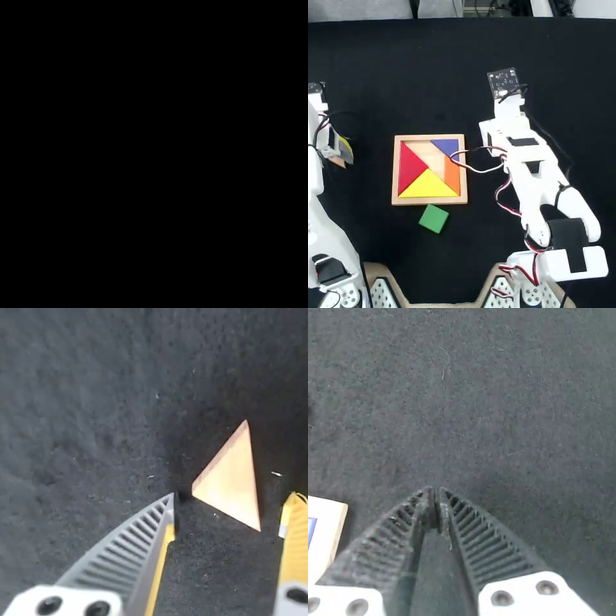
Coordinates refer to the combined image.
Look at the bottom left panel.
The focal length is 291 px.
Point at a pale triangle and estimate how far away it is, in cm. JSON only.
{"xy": [231, 477], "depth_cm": 10.9}
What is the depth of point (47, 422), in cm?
10.2
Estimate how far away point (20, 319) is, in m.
0.085
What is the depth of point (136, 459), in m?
0.110
